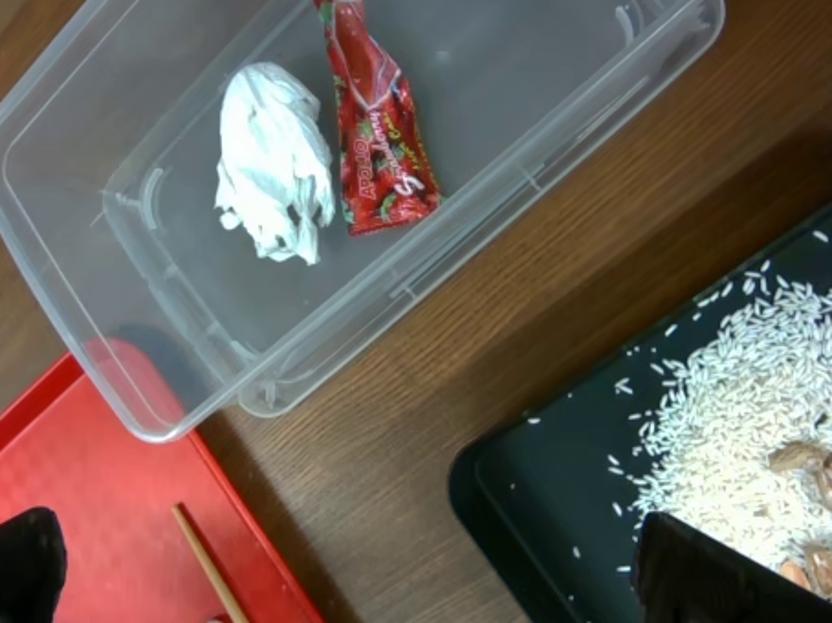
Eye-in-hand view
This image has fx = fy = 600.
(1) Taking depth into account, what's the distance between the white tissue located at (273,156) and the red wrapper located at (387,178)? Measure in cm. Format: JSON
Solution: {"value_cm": 6.2}
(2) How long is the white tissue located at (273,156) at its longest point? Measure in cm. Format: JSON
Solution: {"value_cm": 10.3}
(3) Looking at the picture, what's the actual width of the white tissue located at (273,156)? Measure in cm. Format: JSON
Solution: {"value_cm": 6.0}
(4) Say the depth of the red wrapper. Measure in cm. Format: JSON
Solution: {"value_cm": 30.7}
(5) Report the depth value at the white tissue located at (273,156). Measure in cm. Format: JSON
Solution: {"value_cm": 31.7}
